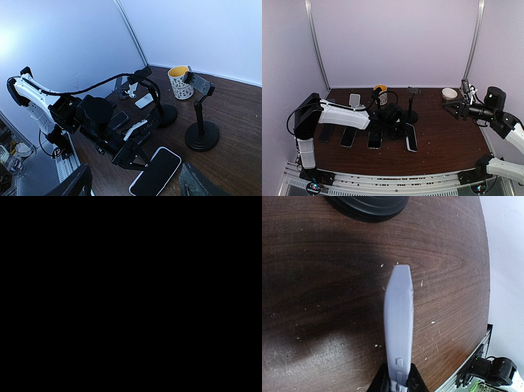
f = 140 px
gripper translation to the slim grey phone @ (399, 318) - right 0.0 centimetres, up 5.6 centimetres and back 1.5 centimetres
